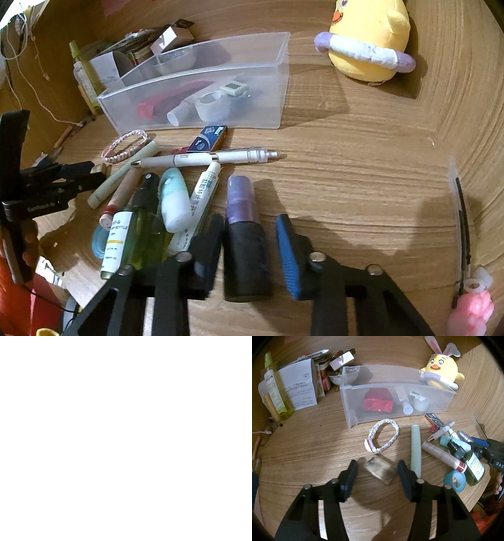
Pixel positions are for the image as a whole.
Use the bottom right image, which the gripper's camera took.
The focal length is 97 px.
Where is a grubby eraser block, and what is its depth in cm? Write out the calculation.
Location: (380, 472)
Edges: (368, 460), (393, 478)
Span in pixels = √((393 - 368)² + (478 - 460)²) = 31 px
Real span ≈ 3.9 cm
Depth = focal length · real span / span in pixels = 97 · 3.9 / 31 = 12.2 cm
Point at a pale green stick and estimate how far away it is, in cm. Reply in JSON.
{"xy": [415, 450], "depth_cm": 13.0}
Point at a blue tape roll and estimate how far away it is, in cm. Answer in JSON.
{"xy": [455, 480], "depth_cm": 11.1}
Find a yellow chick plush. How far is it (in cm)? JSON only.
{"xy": [441, 373], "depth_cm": 24.0}
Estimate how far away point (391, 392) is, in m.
0.133
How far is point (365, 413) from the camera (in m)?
0.155
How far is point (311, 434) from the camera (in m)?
0.154
